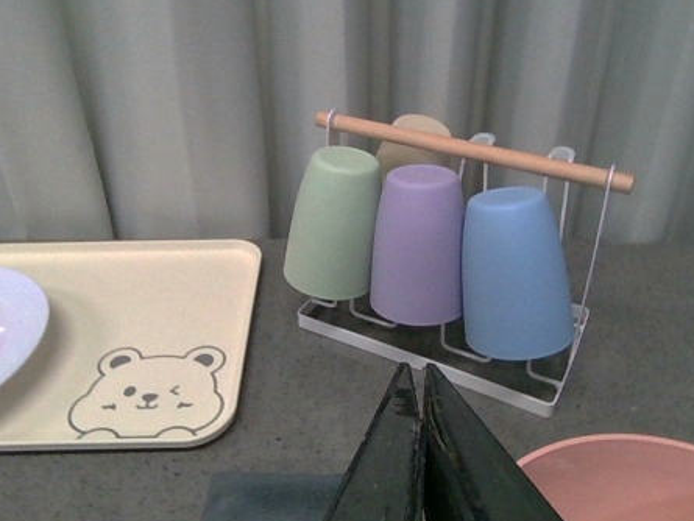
[request] i need the depth for pixel column 64, row 117
Give it in inches.
[reply] 24.1 inches.
[request] Give me the depth of pixel column 554, row 46. Give it in inches.
[reply] 22.8 inches.
[request] What's the spatial distance between pixel column 554, row 46 and pixel column 275, row 467 (inches)?
[reply] 17.7 inches.
[request] distance from camera to pixel column 593, row 498 (inches)?
[reply] 12.8 inches.
